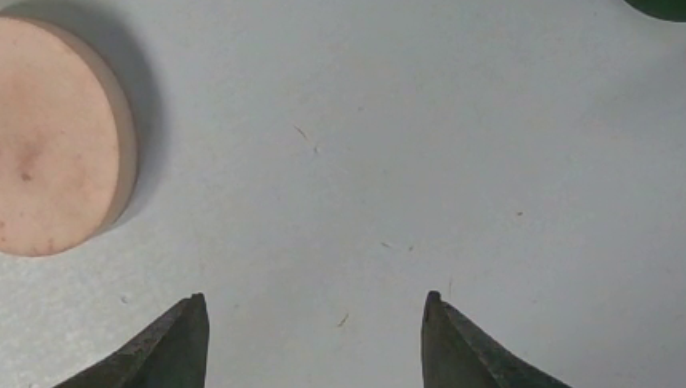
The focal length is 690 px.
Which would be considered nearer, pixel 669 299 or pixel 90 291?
pixel 669 299

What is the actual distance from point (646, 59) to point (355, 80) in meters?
0.089

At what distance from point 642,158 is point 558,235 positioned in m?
0.035

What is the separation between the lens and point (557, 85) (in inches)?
8.61

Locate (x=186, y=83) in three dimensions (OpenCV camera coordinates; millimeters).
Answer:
(-55, -38, 240)

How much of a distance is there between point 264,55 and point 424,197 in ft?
0.235

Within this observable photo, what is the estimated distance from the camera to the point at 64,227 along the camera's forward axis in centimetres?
24.8

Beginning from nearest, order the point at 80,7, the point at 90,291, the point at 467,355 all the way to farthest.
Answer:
1. the point at 467,355
2. the point at 80,7
3. the point at 90,291

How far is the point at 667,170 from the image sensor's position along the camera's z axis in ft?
0.717

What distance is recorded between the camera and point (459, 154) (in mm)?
229

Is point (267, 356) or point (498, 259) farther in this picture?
point (267, 356)

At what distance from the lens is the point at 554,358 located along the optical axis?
0.786ft

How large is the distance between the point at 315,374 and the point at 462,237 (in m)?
0.078

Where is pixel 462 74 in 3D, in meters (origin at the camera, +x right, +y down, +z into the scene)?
(0.038, -0.038, 0.223)

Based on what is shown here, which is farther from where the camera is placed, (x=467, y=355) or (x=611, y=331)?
(x=611, y=331)

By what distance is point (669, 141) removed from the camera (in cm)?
21.6

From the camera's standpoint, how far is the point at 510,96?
0.728 ft

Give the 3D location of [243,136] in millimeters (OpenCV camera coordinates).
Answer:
(-35, -20, 241)

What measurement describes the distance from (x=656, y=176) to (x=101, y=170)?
184 millimetres

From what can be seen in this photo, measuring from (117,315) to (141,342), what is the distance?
0.170 meters

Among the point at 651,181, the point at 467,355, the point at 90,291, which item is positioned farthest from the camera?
the point at 90,291

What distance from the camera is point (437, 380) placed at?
5.11 inches

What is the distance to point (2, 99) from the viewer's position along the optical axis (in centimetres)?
24.1
